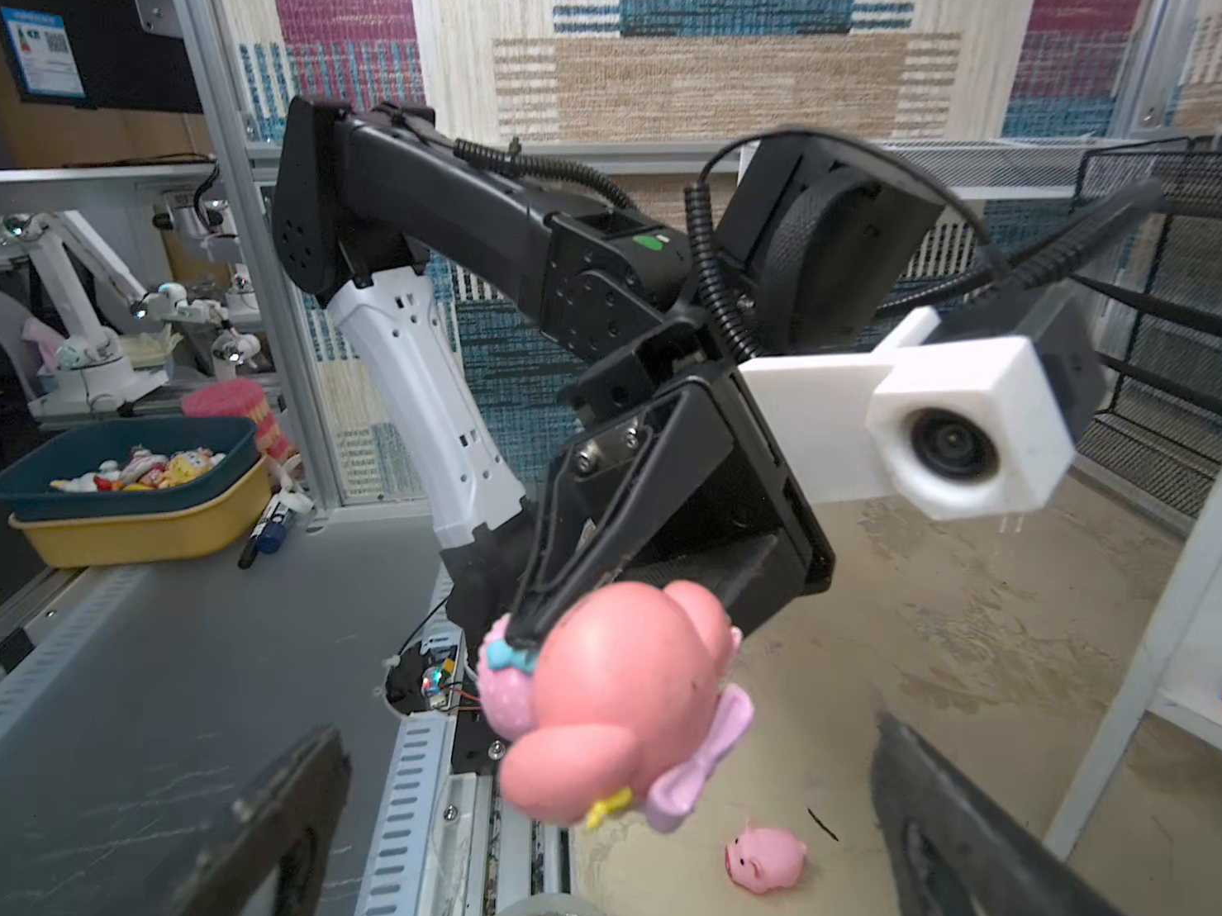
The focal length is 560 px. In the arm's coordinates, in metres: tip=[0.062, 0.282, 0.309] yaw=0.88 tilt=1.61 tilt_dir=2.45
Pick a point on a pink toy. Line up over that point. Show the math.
Pink toy: pixel (764, 858)
Going straight down, the gripper lands at: (604, 791)
Gap right in the picture ≈ 0.092 m
Gap up in the picture ≈ 0.148 m (as if seen from straight overhead; perspective puts the point's pixel below the landing spot)
Picture right, in the arm's axes = (cos(yaw), sin(yaw)) = (cos(0.88), sin(0.88)) = (0.637, 0.771)
Picture up, in the arm's axes = (-sin(yaw), cos(yaw)) = (-0.771, 0.637)
Move = gap right × picture right + gap up × picture up = 0.092 × (0.637, 0.771) + 0.148 × (-0.771, 0.637) = (-0.056, 0.165) m
New position = tip + move = (0.062, 0.282) + (-0.056, 0.165) = (0.006, 0.447) m
Distance to move = √((-0.056)² + 0.165²) = 0.174 m
Lined up before the move (within 0.02 m)? 0.174 ≥ 0.02, so no
